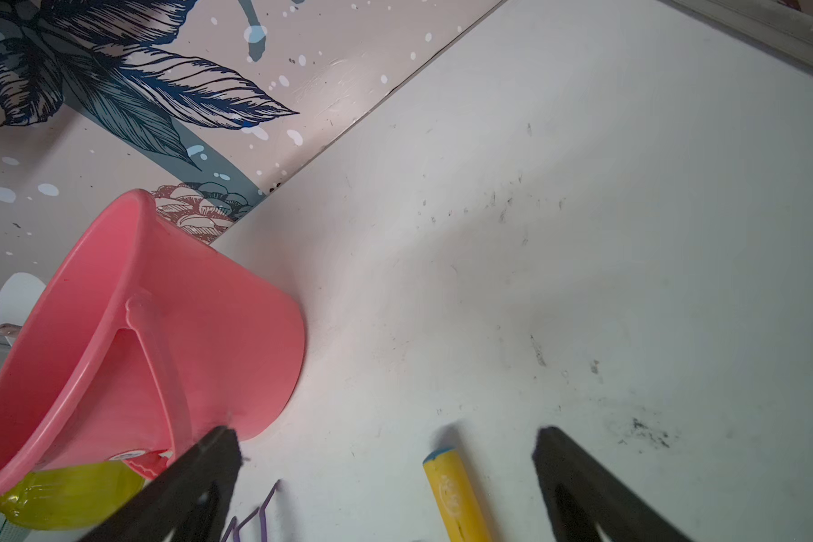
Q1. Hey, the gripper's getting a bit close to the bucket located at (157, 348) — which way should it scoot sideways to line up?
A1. Left.

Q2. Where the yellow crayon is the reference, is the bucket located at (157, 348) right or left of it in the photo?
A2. Left.

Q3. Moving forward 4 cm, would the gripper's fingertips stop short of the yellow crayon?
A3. Yes.

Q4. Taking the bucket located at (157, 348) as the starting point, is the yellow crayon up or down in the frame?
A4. Down.

